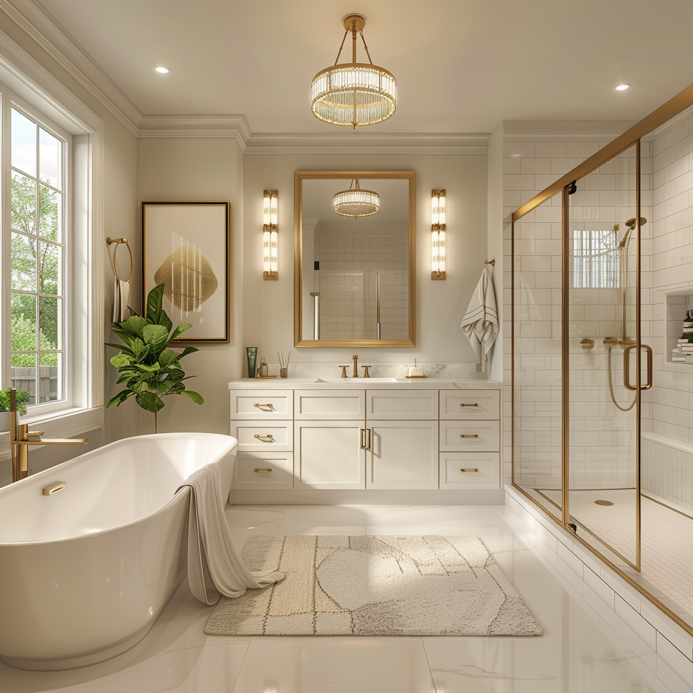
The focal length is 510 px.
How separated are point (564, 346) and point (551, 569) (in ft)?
3.81

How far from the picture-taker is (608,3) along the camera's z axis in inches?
96.8

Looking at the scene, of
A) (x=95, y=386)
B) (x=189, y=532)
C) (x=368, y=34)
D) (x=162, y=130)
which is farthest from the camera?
(x=162, y=130)

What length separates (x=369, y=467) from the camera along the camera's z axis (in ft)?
11.9

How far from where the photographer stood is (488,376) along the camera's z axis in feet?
13.1

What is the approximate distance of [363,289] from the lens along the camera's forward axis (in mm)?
4043

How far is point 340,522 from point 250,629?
1.32m

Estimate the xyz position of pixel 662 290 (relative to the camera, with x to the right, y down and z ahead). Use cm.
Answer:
(122, -22, 198)

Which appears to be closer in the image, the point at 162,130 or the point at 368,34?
the point at 368,34

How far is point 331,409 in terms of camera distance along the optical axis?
11.9 ft

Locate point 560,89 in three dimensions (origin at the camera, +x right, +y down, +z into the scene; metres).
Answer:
(1.36, -1.63, 3.27)

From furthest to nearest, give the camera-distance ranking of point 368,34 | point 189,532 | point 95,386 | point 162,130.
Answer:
1. point 162,130
2. point 95,386
3. point 368,34
4. point 189,532

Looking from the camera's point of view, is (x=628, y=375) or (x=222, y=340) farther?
(x=222, y=340)

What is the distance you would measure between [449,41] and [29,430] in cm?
298

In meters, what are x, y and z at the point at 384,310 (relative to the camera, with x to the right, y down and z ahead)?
(0.30, -0.28, 4.05)

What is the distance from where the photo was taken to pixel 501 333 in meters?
3.70

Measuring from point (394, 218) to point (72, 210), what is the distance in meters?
2.26

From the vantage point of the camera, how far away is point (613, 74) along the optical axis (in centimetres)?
309

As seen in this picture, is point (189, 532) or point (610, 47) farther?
point (610, 47)

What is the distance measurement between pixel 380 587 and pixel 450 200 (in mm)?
2906

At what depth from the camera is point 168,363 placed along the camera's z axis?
3.24m

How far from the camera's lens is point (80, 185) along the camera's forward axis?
3162mm

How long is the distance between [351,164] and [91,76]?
187 cm
